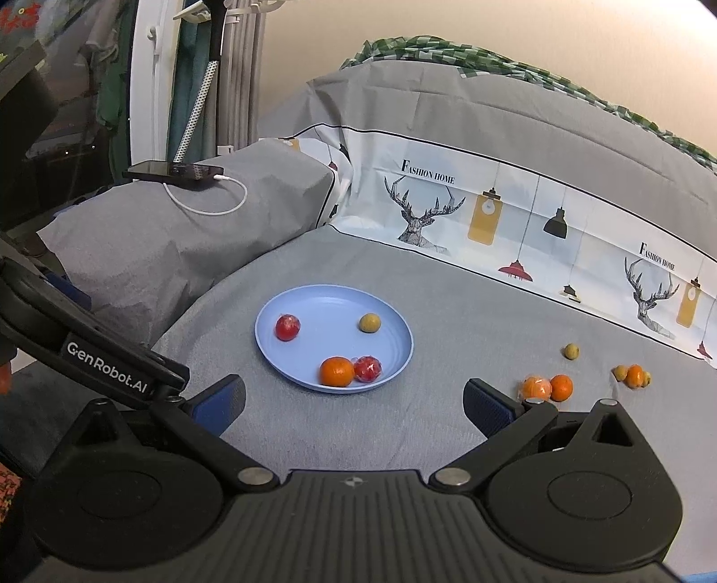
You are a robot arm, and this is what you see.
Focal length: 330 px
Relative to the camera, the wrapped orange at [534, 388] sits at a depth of 36.6 cm.
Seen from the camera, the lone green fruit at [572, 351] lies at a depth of 45.4 cm.
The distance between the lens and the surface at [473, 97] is 62.9 cm.
